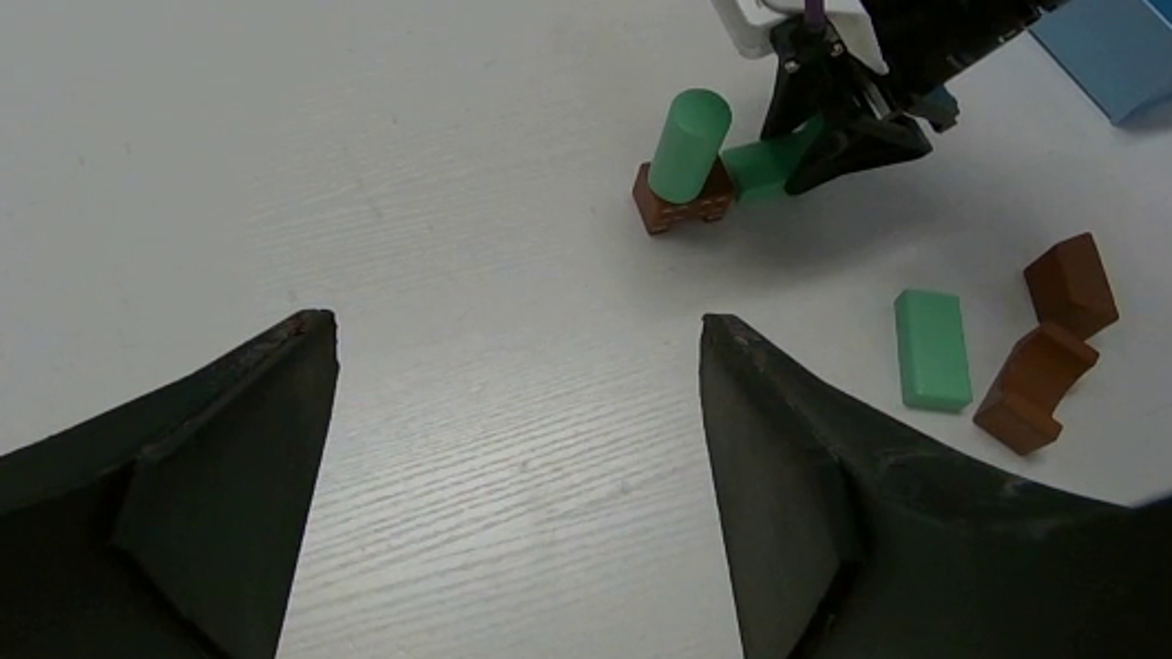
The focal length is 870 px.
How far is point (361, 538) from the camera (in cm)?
38.8
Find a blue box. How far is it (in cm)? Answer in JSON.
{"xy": [1148, 36], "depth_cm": 50.7}
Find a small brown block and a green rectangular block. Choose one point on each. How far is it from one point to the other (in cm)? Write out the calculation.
Small brown block: pixel (1051, 359), depth ≈ 43.7 cm
Green rectangular block: pixel (927, 315), depth ≈ 45.2 cm
Offset in the image plane ≈ 6.1 cm
Depth offset = 45.2 - 43.7 = 1.5 cm
Total distance = √(offset in the image plane² + depth offset²) = √(6.1² + 1.5²) = 6.3 cm
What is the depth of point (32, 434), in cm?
39.8
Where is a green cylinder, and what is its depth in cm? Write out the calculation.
Pixel: (697, 124)
Edges: (661, 135), (715, 156)
Size in pixels = √((715 - 661)² + (156 - 135)²) = 58 px
Actual size ≈ 2.8 cm
Depth = focal length · actual size / size in pixels = 870 · 2.8 / 58 = 42.0 cm
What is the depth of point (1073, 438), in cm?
44.0
